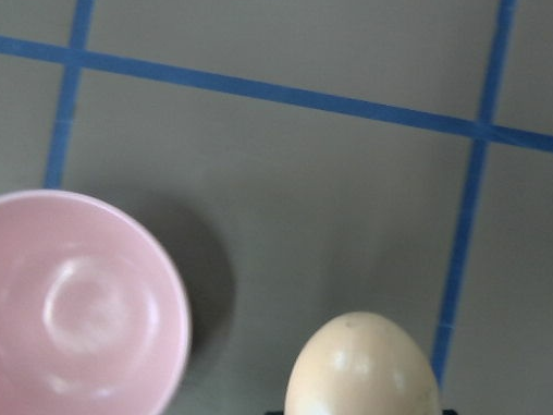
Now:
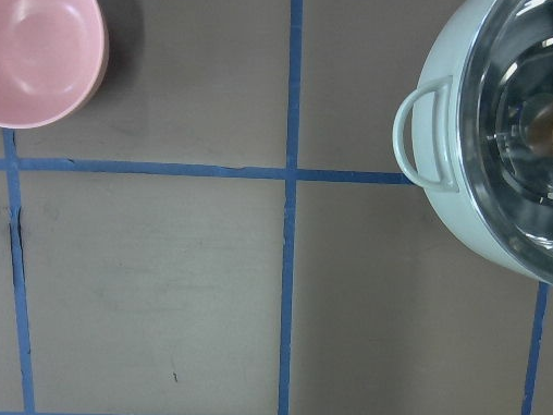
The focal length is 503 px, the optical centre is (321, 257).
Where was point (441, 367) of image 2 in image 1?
out of view
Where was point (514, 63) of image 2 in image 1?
out of view
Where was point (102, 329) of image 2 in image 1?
out of view
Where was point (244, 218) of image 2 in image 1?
out of view
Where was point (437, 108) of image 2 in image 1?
out of view
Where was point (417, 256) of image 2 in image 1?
out of view
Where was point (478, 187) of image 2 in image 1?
out of view
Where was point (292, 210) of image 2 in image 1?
out of view
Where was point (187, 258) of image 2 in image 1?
out of view
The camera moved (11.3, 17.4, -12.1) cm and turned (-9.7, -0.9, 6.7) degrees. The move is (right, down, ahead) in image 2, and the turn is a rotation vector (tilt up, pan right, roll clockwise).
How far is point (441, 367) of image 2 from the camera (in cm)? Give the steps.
Same point in image 1: out of view, so can't triangulate
Estimated depth ≈ 48.4 cm
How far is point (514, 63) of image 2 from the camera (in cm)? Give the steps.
Same point in image 1: out of view, so can't triangulate
Estimated depth ≈ 38.9 cm
